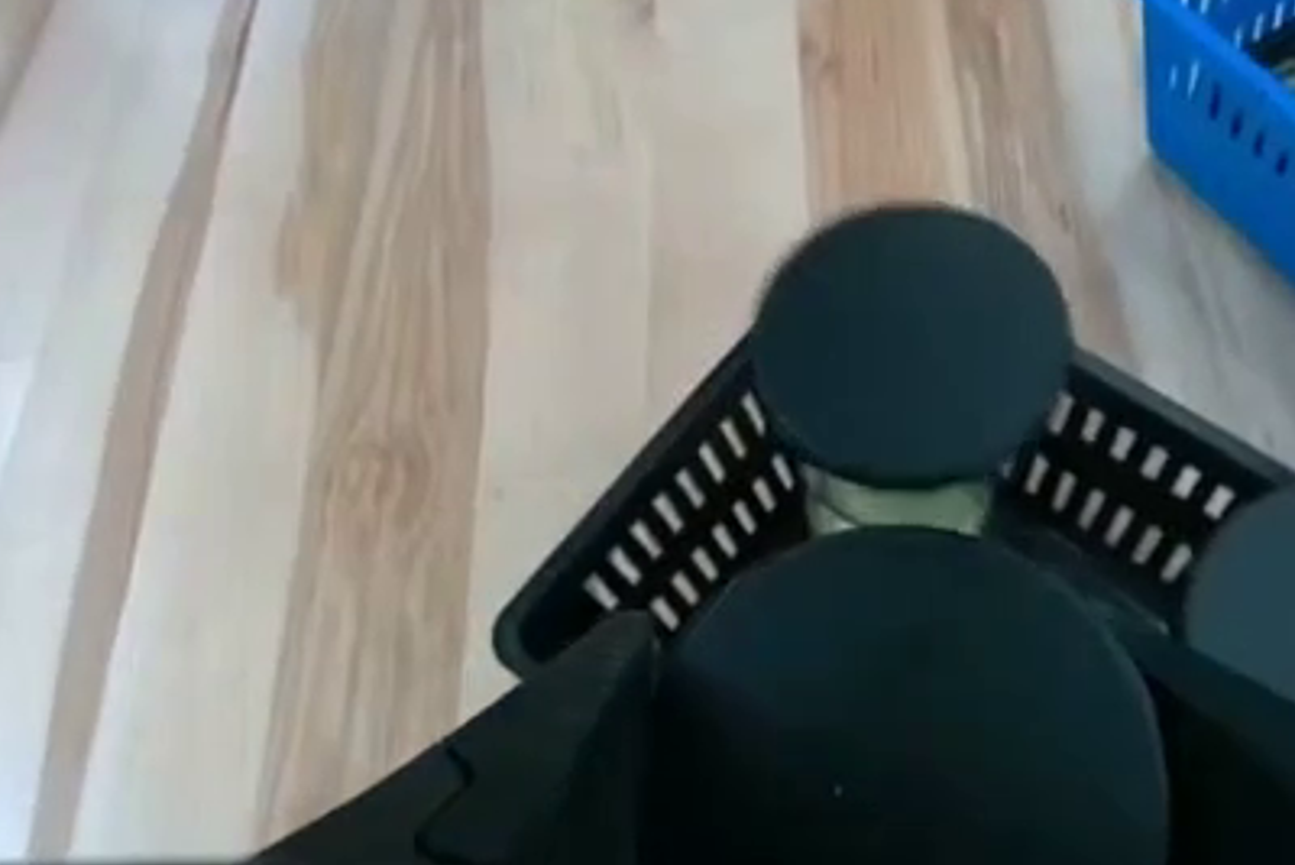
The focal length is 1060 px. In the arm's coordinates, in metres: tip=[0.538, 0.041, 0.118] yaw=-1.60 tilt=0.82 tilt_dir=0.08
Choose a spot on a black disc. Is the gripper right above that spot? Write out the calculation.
Black disc: at (911, 769)
Where the gripper would land: (882, 662)
Offset right in the picture ≈ 0.002 m
Offset up in the picture ≈ -0.015 m
Picture right, in the arm's axes = (cos(yaw), sin(yaw)) = (cos(-1.60), sin(-1.60)) = (-0.029, -1.000)
Picture up, in the arm's axes = (-sin(yaw), cos(yaw)) = (1.000, -0.029)
Move = offset right × picture right + offset up × picture up = 0.002 × (-0.029, -1.000) + (-0.015) × (1.000, -0.029) = (-0.015, -0.002) m
Goal = tip + move = (0.538, 0.041) + (-0.015, -0.002) = (0.523, 0.039) m
Length of the move = √((-0.015)² + (-0.002)²) = 0.015 m
Lined up (within 0.02 m)? 0.015 < 0.02, so yes
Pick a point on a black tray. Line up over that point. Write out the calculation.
Black tray: at (681, 510)
Where the gripper would land: (882, 662)
Offset right in the picture ≈ -0.040 m
Offset up in the picture ≈ 0.056 m
Picture right, in the arm's axes = (cos(yaw), sin(yaw)) = (cos(-1.60), sin(-1.60)) = (-0.029, -1.000)
Picture up, in the arm's axes = (-sin(yaw), cos(yaw)) = (1.000, -0.029)
Move = offset right × picture right + offset up × picture up = -0.040 × (-0.029, -1.000) + 0.056 × (1.000, -0.029) = (0.057, 0.038) m
Goal = tip + move = (0.538, 0.041) + (0.057, 0.038) = (0.595, 0.079) m
Length of the move = √(0.057² + 0.038²) = 0.069 m
Already lined up (within 0.02 m)? 0.069 ≥ 0.02, so no
